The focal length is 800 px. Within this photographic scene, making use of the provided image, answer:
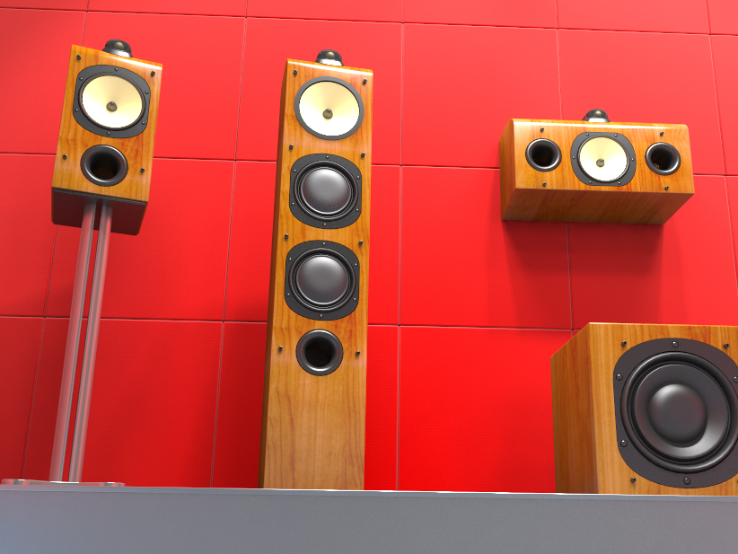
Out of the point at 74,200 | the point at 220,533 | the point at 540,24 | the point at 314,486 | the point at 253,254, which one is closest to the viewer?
the point at 220,533

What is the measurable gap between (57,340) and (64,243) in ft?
0.94

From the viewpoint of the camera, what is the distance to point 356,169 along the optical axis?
183 centimetres

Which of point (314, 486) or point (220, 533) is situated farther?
point (314, 486)

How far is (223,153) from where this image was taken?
2.43m

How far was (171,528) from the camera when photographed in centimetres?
134

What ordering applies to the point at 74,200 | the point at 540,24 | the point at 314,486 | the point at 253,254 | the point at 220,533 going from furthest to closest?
the point at 540,24 → the point at 253,254 → the point at 74,200 → the point at 314,486 → the point at 220,533

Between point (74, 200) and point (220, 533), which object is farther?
point (74, 200)

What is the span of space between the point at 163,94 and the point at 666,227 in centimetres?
158

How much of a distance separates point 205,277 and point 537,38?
1.30m

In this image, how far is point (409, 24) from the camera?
2.57 meters

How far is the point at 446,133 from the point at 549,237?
17.8 inches

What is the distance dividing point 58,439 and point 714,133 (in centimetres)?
206

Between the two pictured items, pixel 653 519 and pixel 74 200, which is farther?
pixel 74 200

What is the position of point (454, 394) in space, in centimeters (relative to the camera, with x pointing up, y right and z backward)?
(-33, 24, -221)

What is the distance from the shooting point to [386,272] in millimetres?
2317

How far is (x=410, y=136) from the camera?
245cm

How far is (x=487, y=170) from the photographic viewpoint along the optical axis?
242 cm

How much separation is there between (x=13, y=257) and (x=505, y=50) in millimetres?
1613

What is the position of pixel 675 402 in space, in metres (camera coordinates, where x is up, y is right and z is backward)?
(-0.26, 0.62, -1.59)

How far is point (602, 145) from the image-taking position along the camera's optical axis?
221 cm

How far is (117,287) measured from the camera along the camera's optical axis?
2292 millimetres

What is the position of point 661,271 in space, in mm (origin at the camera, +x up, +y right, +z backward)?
(16, 864, -2329)
